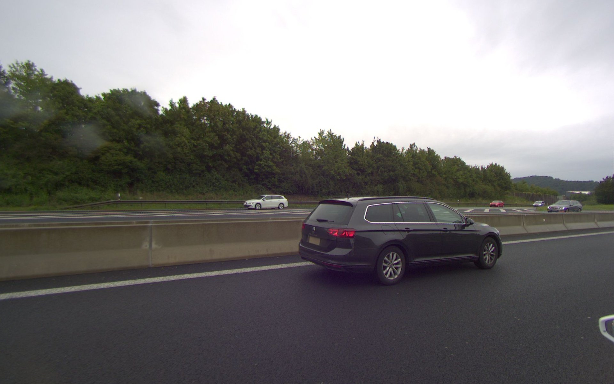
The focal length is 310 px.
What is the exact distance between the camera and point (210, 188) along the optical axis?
37383 mm

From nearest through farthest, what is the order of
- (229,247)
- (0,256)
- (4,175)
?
(0,256), (229,247), (4,175)

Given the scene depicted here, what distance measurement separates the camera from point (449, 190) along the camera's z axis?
71.9 metres

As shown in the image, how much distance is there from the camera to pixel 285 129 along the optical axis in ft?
159

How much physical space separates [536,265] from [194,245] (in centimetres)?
742

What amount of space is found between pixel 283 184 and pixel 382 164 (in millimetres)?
22447

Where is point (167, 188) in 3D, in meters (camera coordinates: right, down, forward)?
(-15.42, -0.59, 34.30)

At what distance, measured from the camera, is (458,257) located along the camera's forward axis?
20.7 ft

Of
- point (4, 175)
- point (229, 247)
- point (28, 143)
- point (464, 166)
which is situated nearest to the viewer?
point (229, 247)

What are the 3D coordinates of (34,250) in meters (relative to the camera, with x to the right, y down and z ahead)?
(-4.71, 0.92, 5.39)

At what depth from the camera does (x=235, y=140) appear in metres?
46.9

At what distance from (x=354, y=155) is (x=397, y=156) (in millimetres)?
10715

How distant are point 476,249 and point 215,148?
35.9 m

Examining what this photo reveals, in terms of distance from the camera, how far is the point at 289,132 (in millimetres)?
50049

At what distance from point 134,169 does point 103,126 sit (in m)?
4.93

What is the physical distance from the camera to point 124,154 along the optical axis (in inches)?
1265

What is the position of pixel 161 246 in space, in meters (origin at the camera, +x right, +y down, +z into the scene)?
(-3.01, 1.01, 6.39)

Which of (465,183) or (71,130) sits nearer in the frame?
(71,130)

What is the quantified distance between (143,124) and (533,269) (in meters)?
36.0

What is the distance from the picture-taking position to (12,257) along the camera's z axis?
5241 mm

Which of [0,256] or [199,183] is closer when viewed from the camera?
[0,256]

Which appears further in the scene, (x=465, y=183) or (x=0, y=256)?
(x=465, y=183)

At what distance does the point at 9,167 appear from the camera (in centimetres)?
2684
